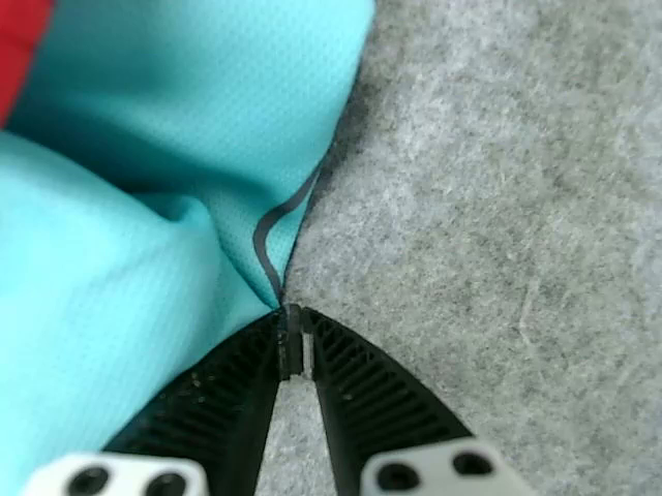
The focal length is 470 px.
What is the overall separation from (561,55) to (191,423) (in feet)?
0.397

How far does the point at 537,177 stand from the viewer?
124 millimetres

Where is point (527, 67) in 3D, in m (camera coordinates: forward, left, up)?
(0.120, -0.053, 0.044)

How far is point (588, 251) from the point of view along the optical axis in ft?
0.421

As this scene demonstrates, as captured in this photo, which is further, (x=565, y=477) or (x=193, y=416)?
(x=565, y=477)

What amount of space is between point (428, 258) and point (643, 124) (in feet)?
0.216

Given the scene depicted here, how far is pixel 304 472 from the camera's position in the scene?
0.137 meters

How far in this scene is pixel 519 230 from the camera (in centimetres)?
12.7

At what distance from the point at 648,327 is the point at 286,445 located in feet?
0.354

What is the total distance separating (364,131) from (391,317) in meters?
0.051

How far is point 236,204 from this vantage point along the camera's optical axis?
0.110 meters

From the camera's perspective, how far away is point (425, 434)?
0.272 ft

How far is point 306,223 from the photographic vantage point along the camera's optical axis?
0.124m

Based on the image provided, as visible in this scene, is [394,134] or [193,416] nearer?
[193,416]

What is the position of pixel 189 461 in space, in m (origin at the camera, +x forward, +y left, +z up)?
(0.078, 0.021, -0.036)

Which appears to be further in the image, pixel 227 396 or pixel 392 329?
pixel 392 329

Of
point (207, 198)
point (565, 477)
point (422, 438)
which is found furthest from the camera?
point (565, 477)

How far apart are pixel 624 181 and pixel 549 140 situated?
0.024 m

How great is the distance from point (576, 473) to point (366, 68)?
131 millimetres

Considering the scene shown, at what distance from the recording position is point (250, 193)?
110 mm

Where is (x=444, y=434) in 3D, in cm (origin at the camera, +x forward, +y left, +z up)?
(8.4, -2.2, -3.4)

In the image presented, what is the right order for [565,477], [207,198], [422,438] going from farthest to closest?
[565,477] > [207,198] > [422,438]

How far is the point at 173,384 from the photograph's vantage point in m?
0.093
